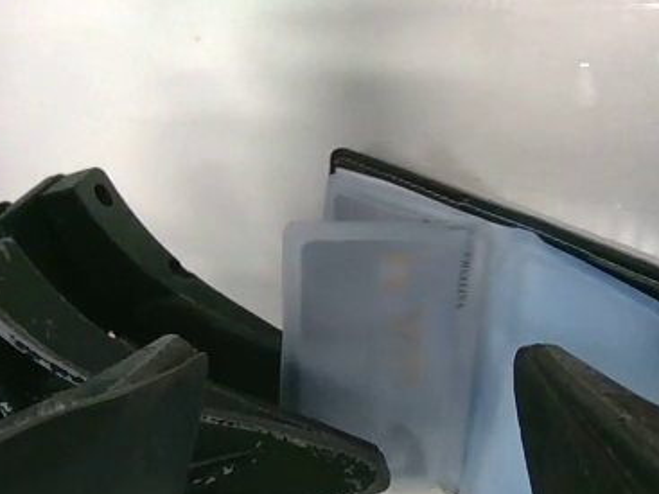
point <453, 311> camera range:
21.1 centimetres
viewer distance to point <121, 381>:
11.4 centimetres
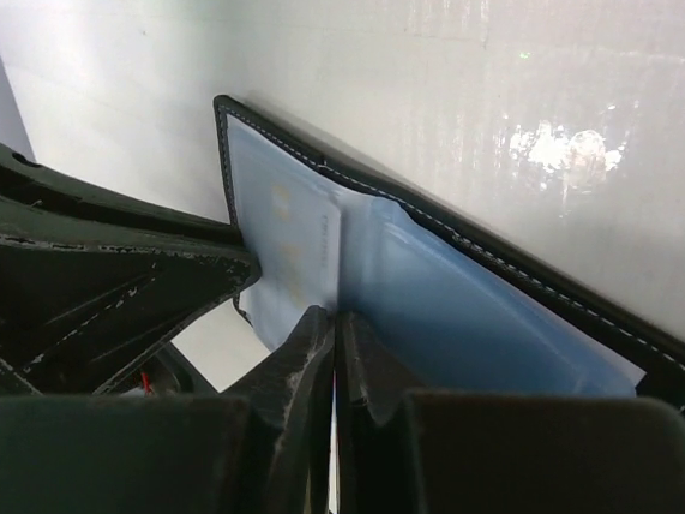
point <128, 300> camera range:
15.6 centimetres
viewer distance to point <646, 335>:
8.1 centimetres
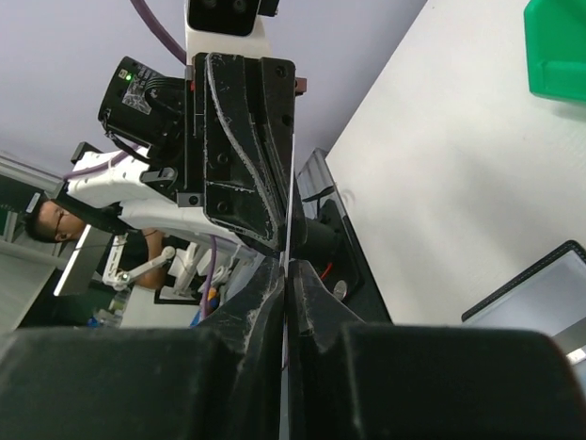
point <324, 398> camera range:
4.0 centimetres
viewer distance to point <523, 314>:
26.1 centimetres
